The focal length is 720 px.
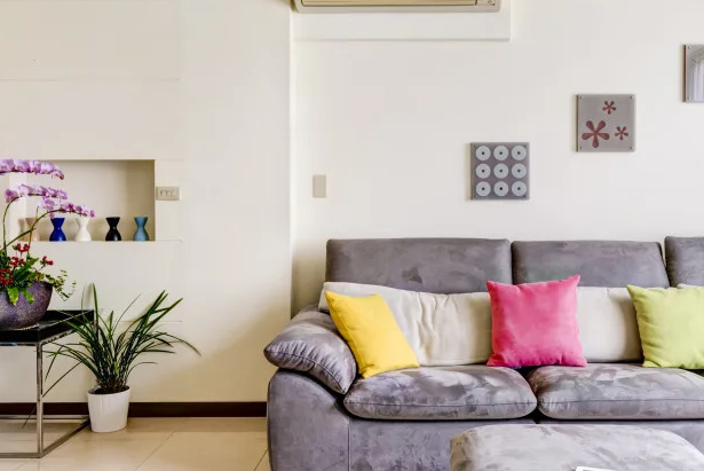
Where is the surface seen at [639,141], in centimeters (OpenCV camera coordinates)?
(156, -51, 374)

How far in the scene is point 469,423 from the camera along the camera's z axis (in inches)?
111

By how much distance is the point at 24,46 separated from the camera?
3.97m

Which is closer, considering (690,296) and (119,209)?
(690,296)

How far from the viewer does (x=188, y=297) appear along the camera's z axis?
3902mm

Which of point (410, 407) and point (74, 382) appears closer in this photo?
point (410, 407)

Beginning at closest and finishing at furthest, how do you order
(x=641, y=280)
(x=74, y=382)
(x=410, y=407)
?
(x=410, y=407) < (x=641, y=280) < (x=74, y=382)

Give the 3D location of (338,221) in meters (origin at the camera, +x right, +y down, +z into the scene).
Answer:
(-0.07, -0.07, 3.93)

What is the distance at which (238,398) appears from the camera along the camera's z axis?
3.90 meters

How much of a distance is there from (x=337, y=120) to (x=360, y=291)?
1.03 m

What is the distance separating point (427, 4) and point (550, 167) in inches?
42.4

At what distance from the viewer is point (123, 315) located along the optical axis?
394cm

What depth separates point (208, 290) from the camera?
3891 millimetres

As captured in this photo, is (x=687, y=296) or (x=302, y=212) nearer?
(x=687, y=296)

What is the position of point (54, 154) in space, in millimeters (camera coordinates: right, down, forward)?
(-1553, -426, 3953)

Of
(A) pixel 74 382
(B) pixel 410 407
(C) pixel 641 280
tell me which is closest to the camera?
(B) pixel 410 407

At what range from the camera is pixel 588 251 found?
11.4ft

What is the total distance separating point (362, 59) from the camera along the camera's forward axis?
12.8 feet

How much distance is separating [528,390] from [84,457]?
2017 mm

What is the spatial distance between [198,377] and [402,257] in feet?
4.23

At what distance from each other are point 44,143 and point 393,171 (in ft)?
6.03

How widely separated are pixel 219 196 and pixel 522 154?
64.3 inches

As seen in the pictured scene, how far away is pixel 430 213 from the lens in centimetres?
387
